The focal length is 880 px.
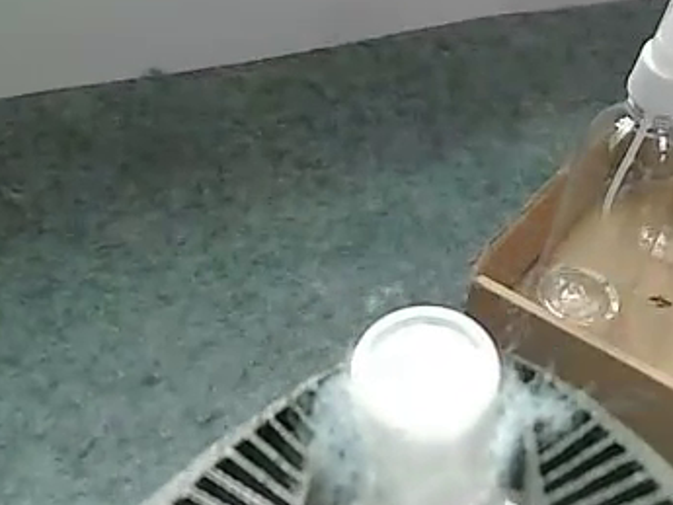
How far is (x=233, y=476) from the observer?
106 millimetres

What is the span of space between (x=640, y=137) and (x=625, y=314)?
0.297ft

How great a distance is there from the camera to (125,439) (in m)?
0.310

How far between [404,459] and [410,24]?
0.438 metres

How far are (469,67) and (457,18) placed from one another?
0.044 metres

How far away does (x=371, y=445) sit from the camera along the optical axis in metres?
0.112

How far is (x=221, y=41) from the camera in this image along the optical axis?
47.1 centimetres

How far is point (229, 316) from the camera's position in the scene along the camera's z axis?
354mm

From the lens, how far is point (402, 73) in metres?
0.492

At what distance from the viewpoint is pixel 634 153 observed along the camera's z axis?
0.315m

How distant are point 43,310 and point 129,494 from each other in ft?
0.295

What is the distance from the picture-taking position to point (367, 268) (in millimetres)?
379

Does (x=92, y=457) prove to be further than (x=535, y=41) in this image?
No

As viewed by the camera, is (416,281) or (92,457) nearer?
(92,457)

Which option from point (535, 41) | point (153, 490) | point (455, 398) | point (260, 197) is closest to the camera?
point (455, 398)

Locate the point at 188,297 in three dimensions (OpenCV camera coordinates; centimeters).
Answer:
(-5.9, 1.8, 35.9)

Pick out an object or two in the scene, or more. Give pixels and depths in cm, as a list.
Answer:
- grey counter [96, 233]: 38.2 cm

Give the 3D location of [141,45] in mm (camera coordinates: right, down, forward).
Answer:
(-97, -103, 453)
